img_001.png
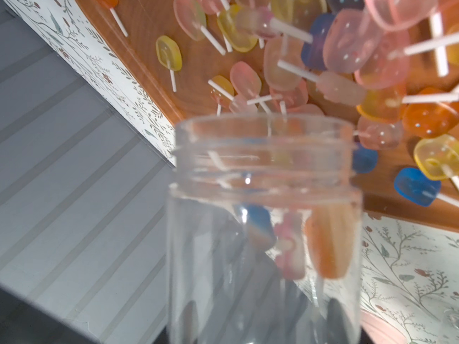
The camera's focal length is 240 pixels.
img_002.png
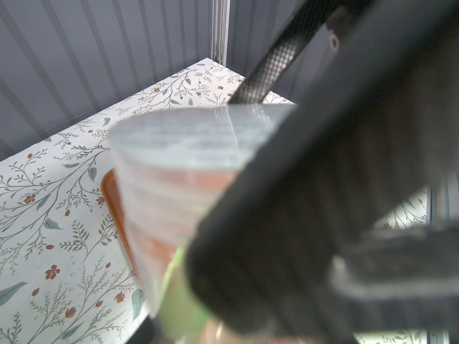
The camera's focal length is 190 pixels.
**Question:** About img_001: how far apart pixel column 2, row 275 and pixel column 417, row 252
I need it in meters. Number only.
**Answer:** 0.496

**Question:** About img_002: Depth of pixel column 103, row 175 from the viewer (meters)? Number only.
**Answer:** 0.371

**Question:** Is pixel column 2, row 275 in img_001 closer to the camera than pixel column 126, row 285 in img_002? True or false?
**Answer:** false

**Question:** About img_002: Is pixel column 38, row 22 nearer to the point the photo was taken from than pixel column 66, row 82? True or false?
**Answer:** true

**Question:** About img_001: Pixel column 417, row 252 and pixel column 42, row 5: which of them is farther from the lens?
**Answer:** pixel column 42, row 5

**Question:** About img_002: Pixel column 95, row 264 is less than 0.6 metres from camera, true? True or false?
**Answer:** true

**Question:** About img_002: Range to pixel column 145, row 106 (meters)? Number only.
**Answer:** 0.487

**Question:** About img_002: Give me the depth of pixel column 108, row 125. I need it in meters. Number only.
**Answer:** 0.441

